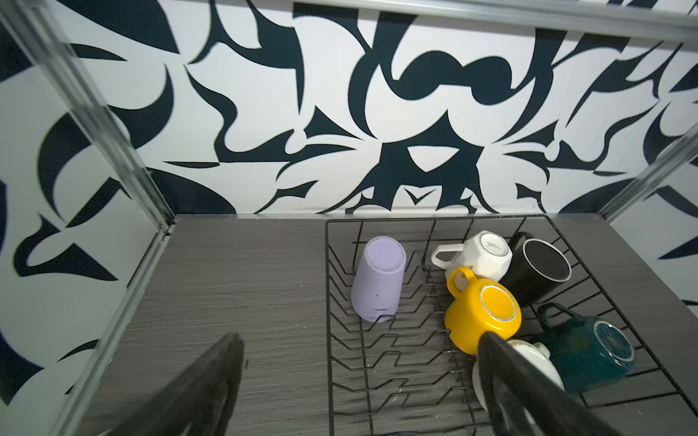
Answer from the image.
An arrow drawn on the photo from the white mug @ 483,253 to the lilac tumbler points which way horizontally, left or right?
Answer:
left
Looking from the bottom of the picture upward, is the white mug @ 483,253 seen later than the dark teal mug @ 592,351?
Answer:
yes
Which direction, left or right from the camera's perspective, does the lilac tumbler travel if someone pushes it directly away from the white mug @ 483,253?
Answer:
left
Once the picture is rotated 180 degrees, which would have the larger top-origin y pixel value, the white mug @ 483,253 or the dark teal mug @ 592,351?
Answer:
the white mug
